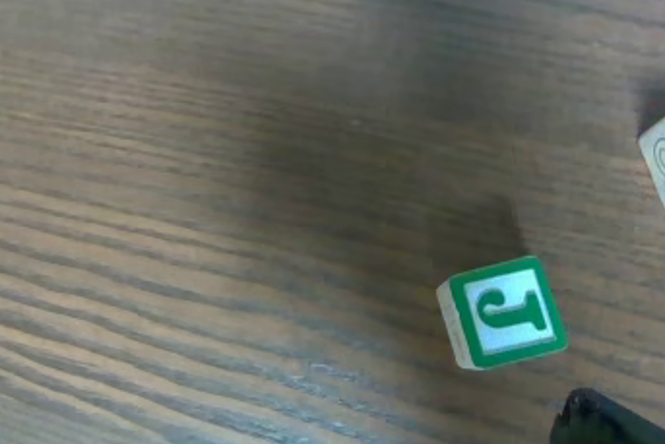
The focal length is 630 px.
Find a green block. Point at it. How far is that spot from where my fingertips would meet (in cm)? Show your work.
Where the fingertips would meet: pixel (259, 427), depth ≈ 9.5 cm
Green block: pixel (497, 299), depth ≈ 19.7 cm
Ahead = object depth − fingertip depth = 19.7 − 9.5 = 10.2 cm
Right of the fingertips ≈ 7.4 cm
Down from the fingertips ≈ -0.4 cm
Total distance = √(ahead² + right² + down²) = √(10.2² + 7.4² + (-0.4)²) = 12.6 cm
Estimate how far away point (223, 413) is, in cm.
22.9
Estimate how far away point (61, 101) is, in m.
0.27
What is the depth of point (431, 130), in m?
0.24
